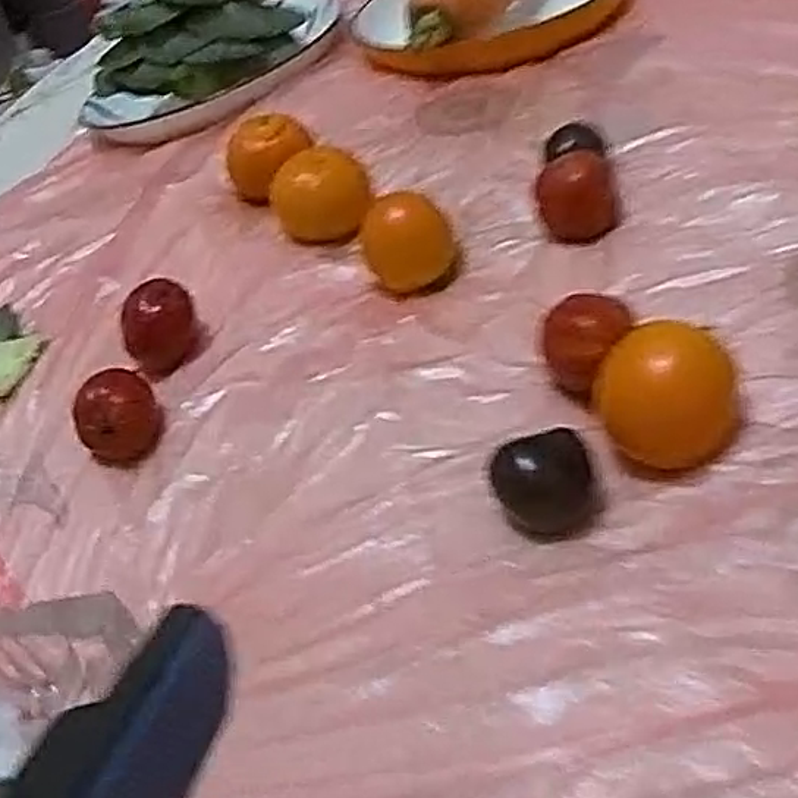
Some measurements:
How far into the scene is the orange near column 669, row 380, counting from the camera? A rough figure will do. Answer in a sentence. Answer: The estimated depth of the orange near column 669, row 380 from the camera is 0.24 meters.
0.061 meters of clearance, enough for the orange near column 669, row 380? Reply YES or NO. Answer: YES
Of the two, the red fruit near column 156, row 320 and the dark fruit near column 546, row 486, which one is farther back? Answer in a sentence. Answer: Measured from the camera, the farther of the red fruit near column 156, row 320 and the dark fruit near column 546, row 486 is the red fruit.
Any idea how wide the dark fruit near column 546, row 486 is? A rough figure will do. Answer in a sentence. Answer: Measured across, the dark fruit near column 546, row 486 comes to 0.03 meters.
